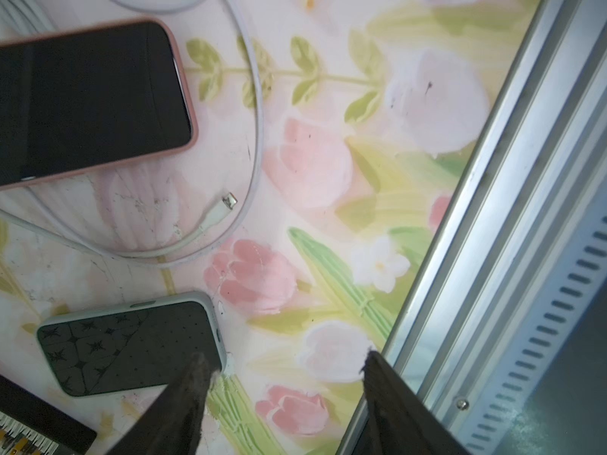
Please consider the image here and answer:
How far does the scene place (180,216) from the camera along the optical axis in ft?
0.619

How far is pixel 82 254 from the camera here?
194mm

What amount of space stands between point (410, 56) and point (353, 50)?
37 millimetres

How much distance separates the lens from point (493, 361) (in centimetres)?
22.9

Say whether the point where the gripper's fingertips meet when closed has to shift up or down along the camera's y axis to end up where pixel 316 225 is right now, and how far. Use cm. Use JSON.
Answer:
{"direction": "up", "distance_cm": 5.0}

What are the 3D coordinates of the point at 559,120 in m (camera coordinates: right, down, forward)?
(0.171, -0.067, 0.182)

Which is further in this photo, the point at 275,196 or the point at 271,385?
the point at 271,385

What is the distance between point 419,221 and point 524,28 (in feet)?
0.417

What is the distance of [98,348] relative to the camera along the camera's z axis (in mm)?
203

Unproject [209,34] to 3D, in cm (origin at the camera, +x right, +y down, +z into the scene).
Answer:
(-6.1, -11.7, 15.8)

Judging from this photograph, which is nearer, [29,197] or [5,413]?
[29,197]

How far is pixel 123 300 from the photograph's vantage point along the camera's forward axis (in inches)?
8.08

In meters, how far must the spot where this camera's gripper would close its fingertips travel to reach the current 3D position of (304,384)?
0.160

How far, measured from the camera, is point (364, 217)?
7.65 inches

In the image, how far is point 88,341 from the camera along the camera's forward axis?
20.1cm

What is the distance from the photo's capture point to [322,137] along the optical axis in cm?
17.8

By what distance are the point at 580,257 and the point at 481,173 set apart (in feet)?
0.328

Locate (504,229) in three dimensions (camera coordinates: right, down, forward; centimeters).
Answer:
(14.9, 0.1, 20.2)

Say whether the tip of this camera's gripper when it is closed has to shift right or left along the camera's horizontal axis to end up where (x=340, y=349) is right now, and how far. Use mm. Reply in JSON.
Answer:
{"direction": "right", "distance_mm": 37}

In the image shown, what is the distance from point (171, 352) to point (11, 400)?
0.531ft

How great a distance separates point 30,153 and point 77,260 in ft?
0.279

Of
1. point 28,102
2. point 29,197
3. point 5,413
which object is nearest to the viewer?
point 28,102

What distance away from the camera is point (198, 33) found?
0.518 ft

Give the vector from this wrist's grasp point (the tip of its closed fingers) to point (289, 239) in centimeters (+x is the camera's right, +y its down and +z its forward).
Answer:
(-0.5, -4.0, 10.1)

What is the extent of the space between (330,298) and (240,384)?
11.3 cm

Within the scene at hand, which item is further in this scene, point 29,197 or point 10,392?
point 10,392

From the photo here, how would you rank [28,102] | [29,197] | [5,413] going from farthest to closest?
[5,413]
[29,197]
[28,102]
